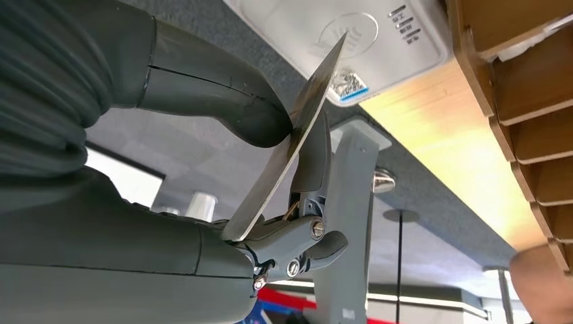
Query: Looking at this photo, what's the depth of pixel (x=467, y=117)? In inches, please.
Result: Its depth is about 10.2 in.
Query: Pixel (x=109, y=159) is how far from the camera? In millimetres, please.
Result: It's about 2614 mm away.
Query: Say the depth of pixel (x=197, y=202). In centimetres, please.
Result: Pixel (x=197, y=202) sits about 319.5 cm away.
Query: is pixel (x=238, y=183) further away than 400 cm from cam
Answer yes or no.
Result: No
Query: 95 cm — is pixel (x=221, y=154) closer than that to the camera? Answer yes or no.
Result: No
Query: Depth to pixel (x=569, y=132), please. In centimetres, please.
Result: About 12.8 cm from the camera.
